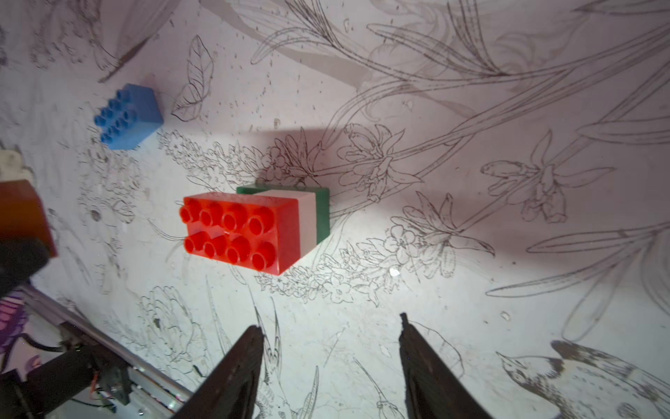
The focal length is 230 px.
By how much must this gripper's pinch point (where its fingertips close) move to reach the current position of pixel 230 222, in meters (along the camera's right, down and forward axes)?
(-0.049, -0.043, 0.020)

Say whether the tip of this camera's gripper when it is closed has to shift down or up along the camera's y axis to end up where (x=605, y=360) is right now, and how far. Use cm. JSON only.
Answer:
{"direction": "down", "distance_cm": 1.8}

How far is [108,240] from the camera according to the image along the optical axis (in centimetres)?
30.4

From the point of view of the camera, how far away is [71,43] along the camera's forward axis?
0.253 metres

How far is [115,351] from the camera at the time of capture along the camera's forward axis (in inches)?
14.13

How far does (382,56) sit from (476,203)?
0.089 meters

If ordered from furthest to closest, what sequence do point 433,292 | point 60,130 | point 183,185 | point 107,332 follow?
point 107,332, point 60,130, point 183,185, point 433,292

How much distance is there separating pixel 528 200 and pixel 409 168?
0.186ft

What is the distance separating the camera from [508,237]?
0.119 metres

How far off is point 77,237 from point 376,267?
0.439 metres

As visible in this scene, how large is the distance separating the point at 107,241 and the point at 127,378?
0.660ft

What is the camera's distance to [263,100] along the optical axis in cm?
16.4

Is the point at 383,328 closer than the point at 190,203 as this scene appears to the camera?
No

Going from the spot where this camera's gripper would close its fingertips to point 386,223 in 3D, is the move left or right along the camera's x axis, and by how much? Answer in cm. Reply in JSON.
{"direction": "right", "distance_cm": 3.4}

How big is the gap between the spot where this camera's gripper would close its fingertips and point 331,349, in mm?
101

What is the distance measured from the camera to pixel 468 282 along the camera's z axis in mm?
131

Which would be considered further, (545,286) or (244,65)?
(244,65)

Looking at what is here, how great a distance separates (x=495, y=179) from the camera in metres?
0.117

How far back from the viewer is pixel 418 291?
0.144m

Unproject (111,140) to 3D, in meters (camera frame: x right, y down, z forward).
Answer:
(-0.204, -0.056, 0.220)

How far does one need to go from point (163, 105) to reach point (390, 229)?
0.717 ft

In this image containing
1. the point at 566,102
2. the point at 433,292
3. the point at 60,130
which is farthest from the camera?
the point at 60,130

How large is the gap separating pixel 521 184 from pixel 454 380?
92mm

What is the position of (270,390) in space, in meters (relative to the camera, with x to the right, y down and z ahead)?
(-0.056, 0.164, 0.222)

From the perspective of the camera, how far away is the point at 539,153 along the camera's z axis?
0.354 feet

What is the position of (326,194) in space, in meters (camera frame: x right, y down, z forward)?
(-0.002, -0.006, 0.154)

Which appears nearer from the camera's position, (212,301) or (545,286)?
(545,286)
